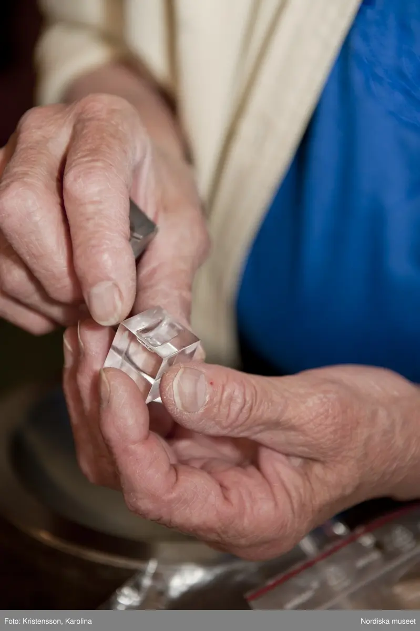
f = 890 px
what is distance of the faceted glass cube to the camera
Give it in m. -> 0.300
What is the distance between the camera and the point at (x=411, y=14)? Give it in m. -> 0.335
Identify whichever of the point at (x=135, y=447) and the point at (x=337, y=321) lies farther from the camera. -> point at (x=337, y=321)
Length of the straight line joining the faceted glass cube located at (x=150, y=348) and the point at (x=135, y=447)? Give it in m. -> 0.033
